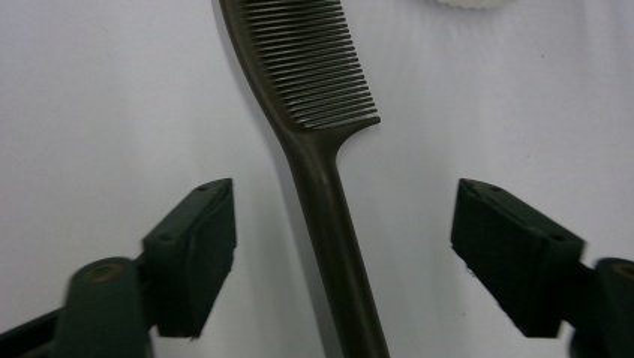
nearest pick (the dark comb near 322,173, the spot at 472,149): The dark comb near 322,173.
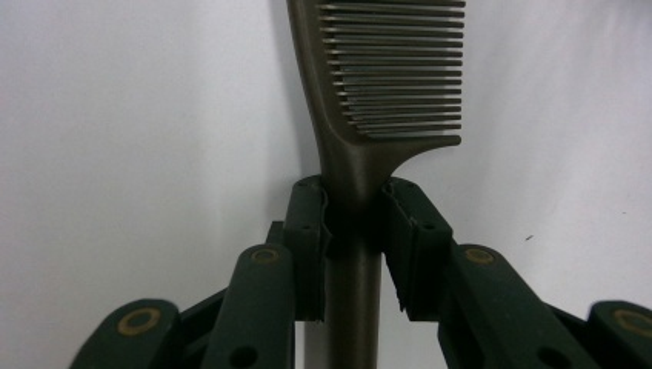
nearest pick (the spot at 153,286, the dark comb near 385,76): The dark comb near 385,76.
